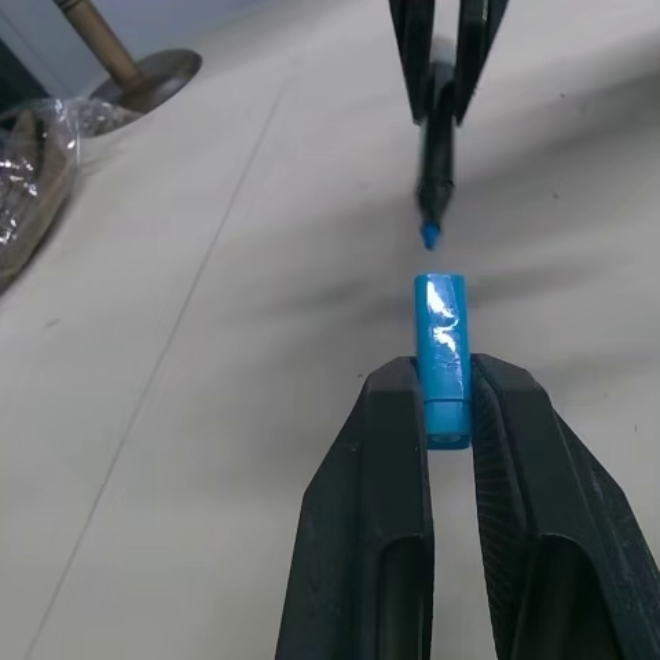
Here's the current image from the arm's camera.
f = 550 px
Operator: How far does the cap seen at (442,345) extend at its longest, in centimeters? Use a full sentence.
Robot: From one end to the other, the cap seen at (442,345) is roughly 3.5 centimeters.
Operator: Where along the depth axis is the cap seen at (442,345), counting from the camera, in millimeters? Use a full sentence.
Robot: From where the picture was taken, the cap seen at (442,345) is about 102 millimeters away.
